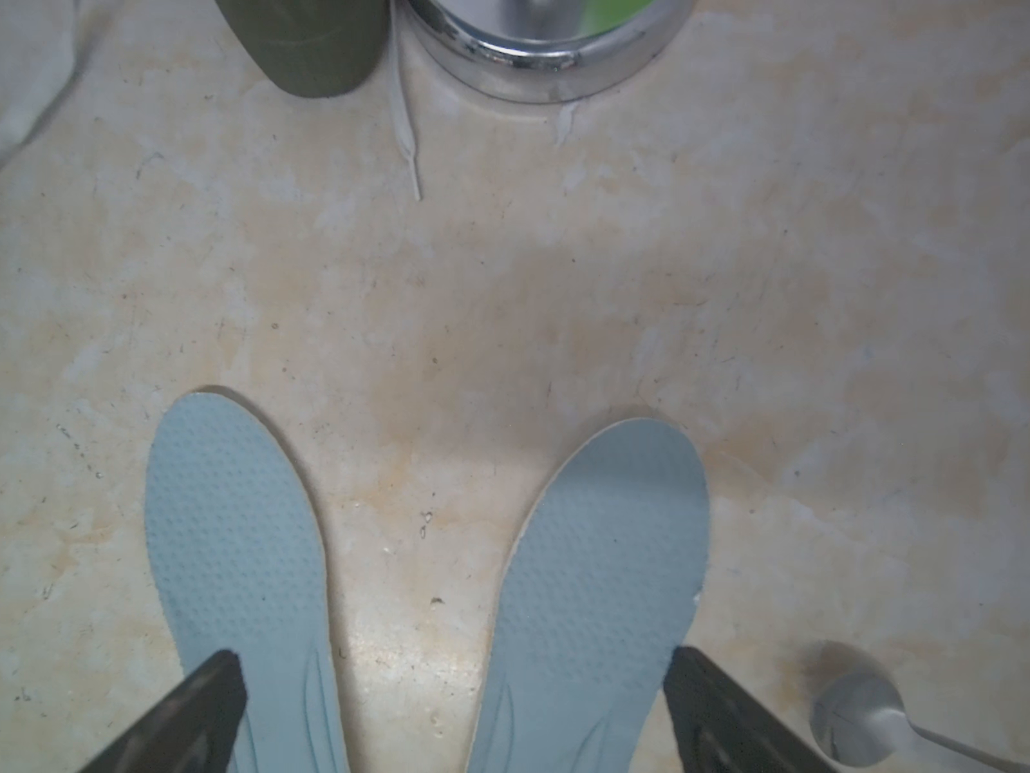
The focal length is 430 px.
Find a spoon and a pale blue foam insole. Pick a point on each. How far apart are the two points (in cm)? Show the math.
Spoon: at (861, 723), depth ≈ 17.3 cm
Pale blue foam insole: at (603, 578), depth ≈ 19.5 cm
Offset in the image plane ≈ 10.7 cm
Depth offset = 19.5 - 17.3 = 2.2 cm
Straight-line distance = √(offset in the image plane² + depth offset²) = √(10.7² + 2.2²) = 10.9 cm
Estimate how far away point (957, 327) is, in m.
0.184
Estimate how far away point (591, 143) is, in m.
0.200
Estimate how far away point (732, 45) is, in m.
0.195
